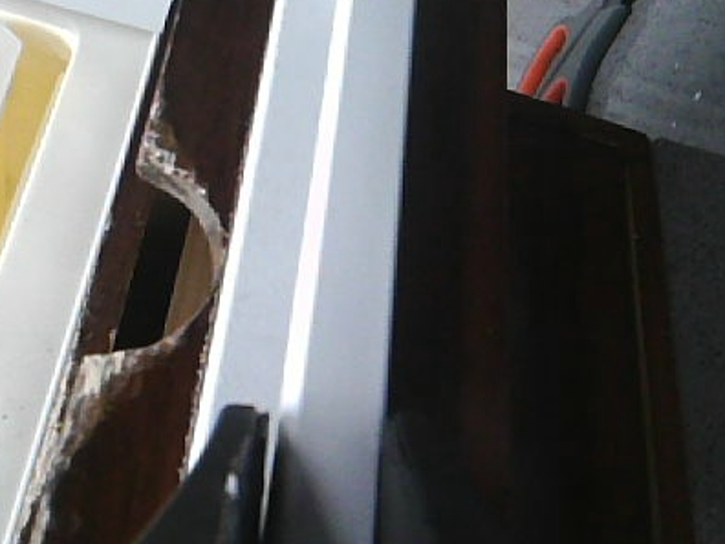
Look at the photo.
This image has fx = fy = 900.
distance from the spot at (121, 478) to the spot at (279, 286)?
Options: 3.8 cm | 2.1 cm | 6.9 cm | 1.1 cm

3.8 cm

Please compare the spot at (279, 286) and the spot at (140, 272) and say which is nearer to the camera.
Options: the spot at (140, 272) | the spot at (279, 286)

the spot at (279, 286)

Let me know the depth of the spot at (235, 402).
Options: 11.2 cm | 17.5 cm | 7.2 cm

11.2 cm

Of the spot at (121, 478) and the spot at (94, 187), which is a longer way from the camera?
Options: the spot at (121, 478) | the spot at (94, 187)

the spot at (94, 187)

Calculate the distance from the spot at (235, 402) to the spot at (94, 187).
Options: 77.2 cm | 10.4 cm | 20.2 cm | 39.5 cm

20.2 cm

